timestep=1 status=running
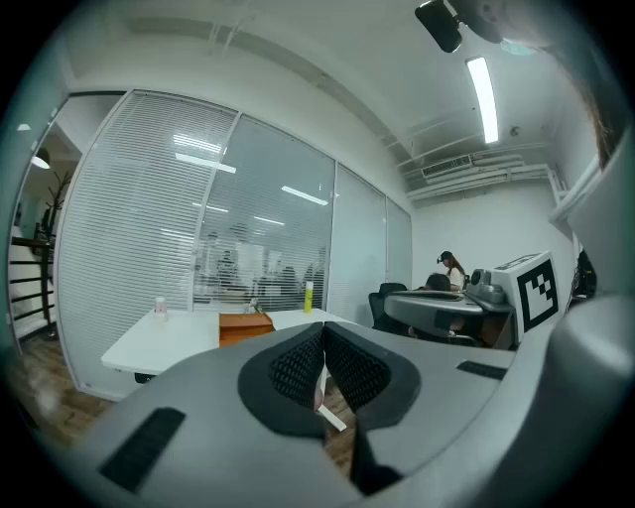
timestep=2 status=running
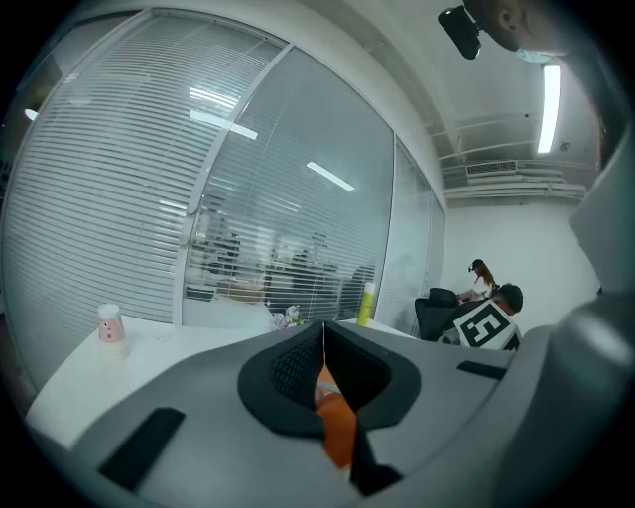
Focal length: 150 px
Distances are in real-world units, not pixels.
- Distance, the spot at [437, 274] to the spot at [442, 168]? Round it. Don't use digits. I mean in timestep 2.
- Two hundred fifteen centimetres
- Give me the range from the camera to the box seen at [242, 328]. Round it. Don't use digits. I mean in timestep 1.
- Fifty-seven centimetres
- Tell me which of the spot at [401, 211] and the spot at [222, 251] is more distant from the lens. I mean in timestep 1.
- The spot at [401, 211]
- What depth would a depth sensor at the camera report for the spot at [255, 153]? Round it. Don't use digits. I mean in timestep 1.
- One hundred one centimetres
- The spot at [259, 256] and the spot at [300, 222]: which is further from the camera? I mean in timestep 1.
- The spot at [300, 222]
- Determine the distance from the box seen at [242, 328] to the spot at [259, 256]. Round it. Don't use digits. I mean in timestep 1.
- Fifty-six centimetres
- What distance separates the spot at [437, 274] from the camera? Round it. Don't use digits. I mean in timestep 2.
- Two hundred fifteen centimetres
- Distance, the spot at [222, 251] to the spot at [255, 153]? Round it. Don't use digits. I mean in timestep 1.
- Eighty centimetres
